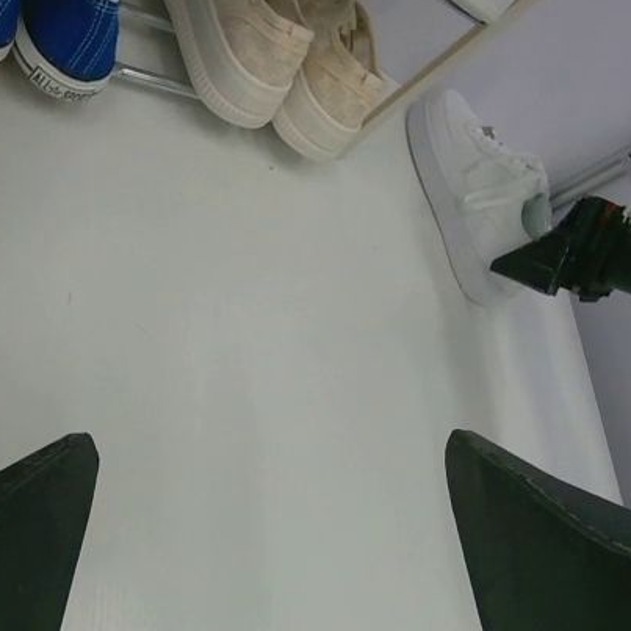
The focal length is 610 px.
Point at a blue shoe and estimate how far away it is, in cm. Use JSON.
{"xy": [66, 38], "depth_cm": 36.6}
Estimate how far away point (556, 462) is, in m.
0.718
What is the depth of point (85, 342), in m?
0.389
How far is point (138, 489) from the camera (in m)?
0.380
